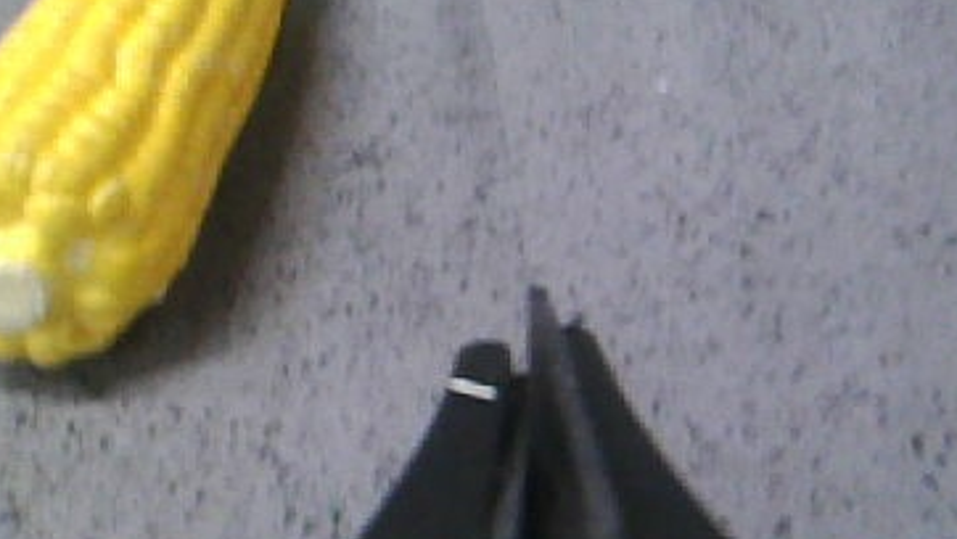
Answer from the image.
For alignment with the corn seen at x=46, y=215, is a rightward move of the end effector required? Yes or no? No.
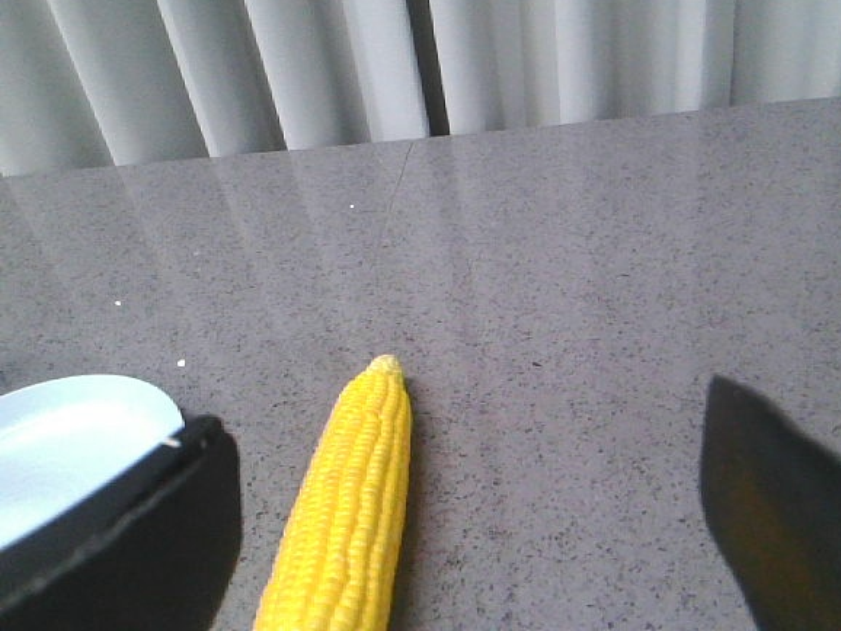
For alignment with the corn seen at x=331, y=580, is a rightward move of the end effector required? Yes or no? No.
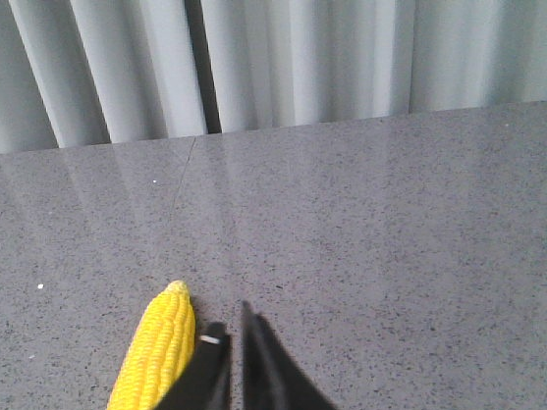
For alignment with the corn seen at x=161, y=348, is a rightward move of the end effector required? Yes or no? No.
